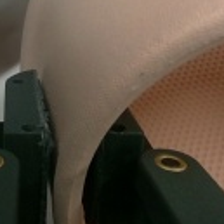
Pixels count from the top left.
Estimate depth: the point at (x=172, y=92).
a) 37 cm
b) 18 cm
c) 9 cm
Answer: b)
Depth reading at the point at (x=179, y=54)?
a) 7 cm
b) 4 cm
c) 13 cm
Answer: a)
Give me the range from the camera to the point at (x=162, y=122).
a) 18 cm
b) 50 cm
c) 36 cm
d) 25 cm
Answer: a)
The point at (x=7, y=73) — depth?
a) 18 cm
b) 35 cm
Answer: b)
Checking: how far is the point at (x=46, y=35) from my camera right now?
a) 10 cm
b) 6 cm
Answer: a)
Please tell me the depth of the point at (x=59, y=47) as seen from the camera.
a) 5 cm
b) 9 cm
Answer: b)
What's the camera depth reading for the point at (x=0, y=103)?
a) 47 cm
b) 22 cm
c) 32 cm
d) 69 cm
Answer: c)
